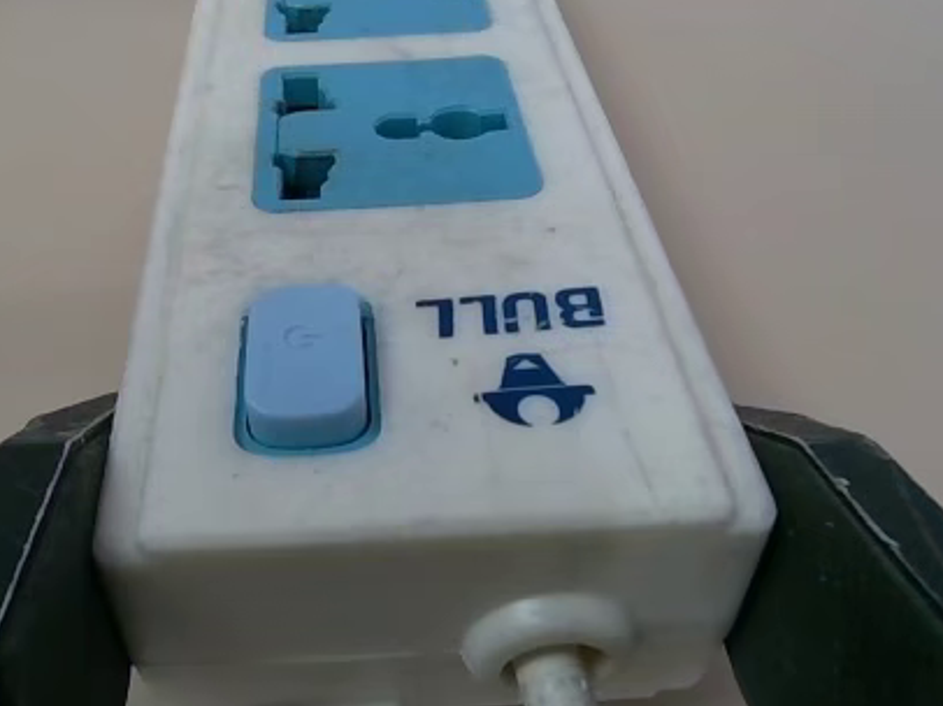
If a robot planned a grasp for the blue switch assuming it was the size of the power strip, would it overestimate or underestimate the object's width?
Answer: overestimate
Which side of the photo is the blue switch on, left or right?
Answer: left
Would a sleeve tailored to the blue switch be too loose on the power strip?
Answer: no
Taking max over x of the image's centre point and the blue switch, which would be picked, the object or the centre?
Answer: the centre
